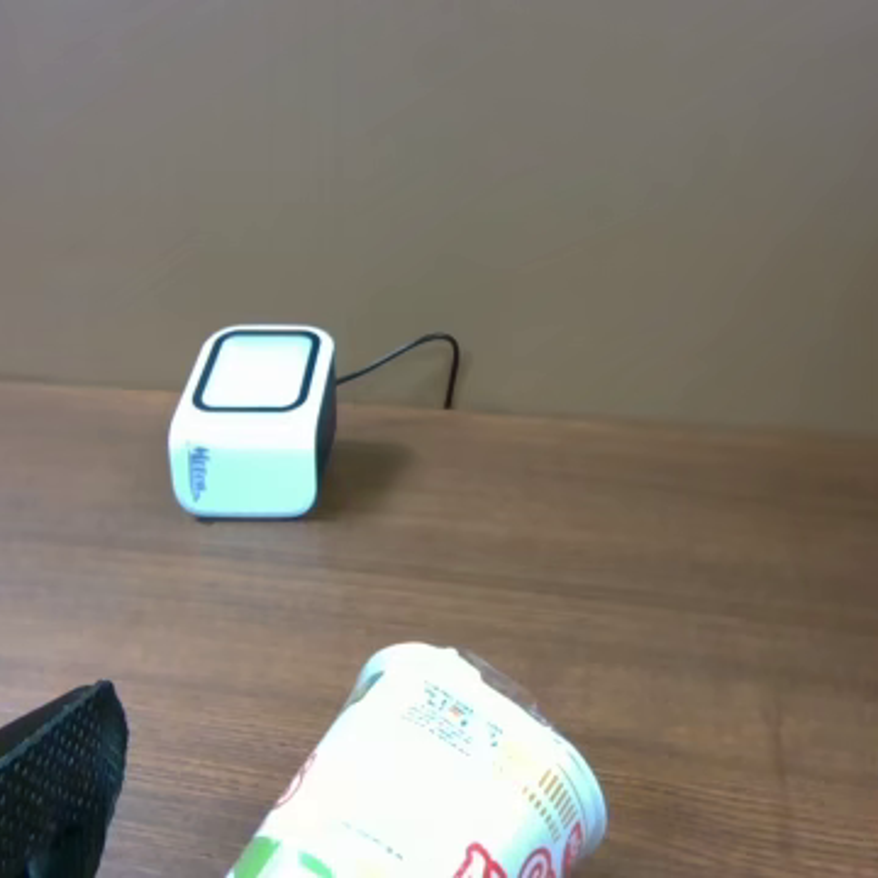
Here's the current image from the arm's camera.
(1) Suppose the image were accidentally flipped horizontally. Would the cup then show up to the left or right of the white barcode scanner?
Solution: Left
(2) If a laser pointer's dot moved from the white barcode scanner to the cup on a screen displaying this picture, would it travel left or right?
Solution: Right
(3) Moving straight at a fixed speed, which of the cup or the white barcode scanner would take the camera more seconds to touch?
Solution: The white barcode scanner
